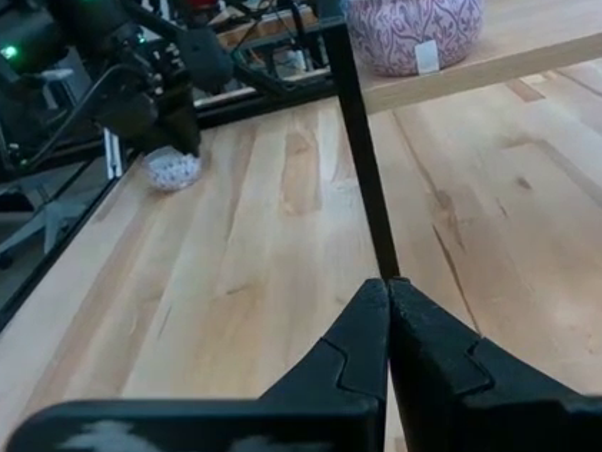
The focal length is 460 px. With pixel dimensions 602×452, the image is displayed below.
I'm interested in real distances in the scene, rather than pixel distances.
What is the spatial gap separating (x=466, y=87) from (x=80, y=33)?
1.254 ft

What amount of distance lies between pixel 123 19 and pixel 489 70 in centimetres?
37.4

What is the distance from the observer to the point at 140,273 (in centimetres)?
42.5

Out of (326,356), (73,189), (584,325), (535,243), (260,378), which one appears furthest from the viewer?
(73,189)

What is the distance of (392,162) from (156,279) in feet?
0.813

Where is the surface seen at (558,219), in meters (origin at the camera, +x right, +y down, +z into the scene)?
(0.187, -0.005, 0.320)

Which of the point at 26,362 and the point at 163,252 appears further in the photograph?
the point at 163,252

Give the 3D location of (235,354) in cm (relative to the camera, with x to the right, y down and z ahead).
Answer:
(-4.2, 8.3, 30.8)

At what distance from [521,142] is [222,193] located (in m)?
0.312

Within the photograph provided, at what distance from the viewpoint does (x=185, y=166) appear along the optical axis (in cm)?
56.2

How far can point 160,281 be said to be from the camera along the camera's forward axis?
1.335ft

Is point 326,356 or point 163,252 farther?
point 163,252

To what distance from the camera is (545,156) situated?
394mm

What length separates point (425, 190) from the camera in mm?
404

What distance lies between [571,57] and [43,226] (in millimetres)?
2791

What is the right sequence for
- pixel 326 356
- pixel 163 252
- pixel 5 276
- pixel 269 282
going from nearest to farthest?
1. pixel 326 356
2. pixel 269 282
3. pixel 163 252
4. pixel 5 276

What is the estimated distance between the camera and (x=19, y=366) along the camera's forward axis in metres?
0.363

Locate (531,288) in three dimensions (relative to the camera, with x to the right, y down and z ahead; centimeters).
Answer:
(14.2, 3.8, 27.5)

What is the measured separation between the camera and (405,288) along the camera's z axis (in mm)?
99

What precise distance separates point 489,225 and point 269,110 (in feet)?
1.506

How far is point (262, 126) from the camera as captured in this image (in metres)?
0.671

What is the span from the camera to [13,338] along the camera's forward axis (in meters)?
0.398
